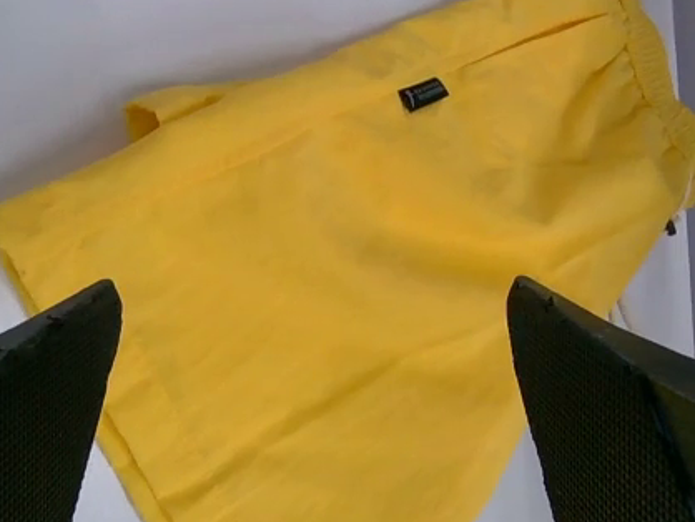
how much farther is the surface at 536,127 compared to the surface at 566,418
35.0 cm
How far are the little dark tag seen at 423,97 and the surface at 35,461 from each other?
31.3 cm
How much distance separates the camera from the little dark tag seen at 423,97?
37.4 cm
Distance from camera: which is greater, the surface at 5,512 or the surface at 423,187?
the surface at 423,187
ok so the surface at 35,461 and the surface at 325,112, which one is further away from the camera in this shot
the surface at 325,112
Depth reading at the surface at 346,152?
33.7 cm
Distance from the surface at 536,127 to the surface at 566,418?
38.5 cm
